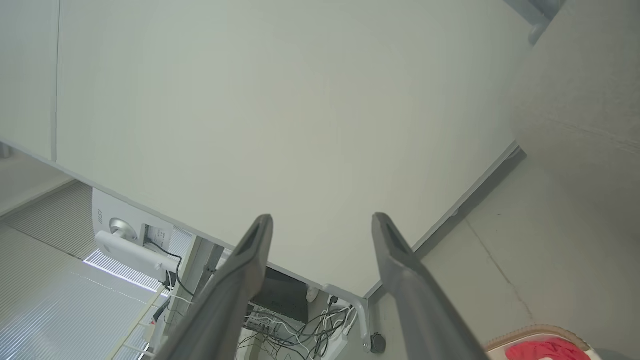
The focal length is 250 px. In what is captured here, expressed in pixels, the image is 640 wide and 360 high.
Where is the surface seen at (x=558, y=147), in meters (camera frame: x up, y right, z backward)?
(0.062, 0.277, -0.276)

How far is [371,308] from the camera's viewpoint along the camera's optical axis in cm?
103.2

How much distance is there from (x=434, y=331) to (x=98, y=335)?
315.5cm

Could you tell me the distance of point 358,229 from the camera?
2.685 feet

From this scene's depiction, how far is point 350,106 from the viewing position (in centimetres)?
63.3

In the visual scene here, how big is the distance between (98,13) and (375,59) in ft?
2.186

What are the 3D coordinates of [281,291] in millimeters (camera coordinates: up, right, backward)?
(-643, -282, -1720)

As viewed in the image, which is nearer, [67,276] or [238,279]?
[238,279]

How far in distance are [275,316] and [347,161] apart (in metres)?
1.257

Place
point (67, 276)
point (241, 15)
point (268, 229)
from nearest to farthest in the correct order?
point (268, 229)
point (241, 15)
point (67, 276)

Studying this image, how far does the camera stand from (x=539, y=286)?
1.664 ft

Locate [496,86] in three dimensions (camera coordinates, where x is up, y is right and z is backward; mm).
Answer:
(284, 433, -591)

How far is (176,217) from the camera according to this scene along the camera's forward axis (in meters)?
0.835

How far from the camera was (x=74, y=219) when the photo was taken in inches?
99.88

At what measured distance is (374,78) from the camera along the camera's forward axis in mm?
599

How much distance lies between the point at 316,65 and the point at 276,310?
1442 millimetres

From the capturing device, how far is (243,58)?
588 millimetres

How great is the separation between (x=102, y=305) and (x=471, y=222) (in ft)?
10.375

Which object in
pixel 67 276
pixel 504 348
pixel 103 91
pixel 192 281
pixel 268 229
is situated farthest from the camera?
pixel 67 276

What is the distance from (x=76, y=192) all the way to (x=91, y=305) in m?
1.306

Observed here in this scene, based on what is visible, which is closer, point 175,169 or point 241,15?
point 241,15

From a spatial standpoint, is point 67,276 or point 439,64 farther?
point 67,276

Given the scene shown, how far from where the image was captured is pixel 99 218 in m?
1.138
